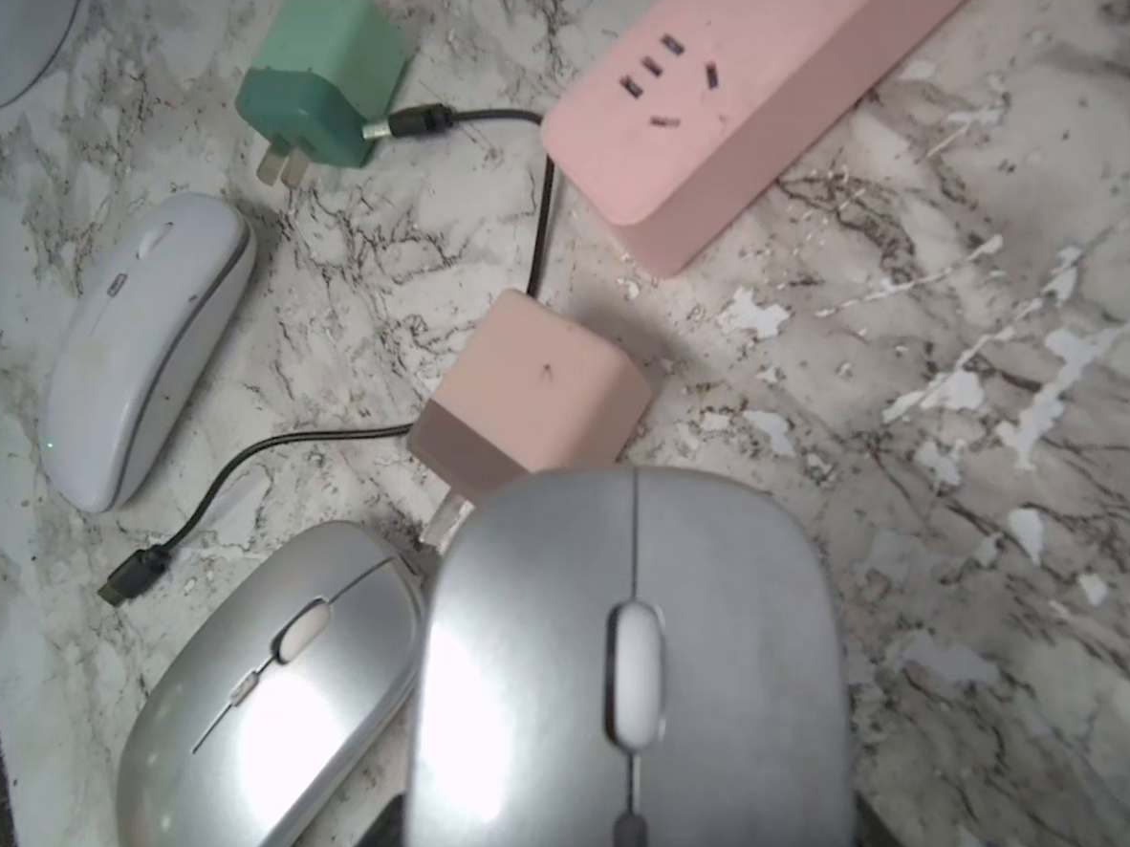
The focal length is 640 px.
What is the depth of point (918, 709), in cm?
12.4
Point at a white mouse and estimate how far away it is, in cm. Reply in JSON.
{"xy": [142, 347], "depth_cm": 20.7}
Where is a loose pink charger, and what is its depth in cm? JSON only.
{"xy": [531, 398], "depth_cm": 14.3}
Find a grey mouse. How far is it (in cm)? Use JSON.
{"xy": [630, 675], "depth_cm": 7.5}
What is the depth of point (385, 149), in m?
0.22
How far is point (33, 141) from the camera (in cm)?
32.1
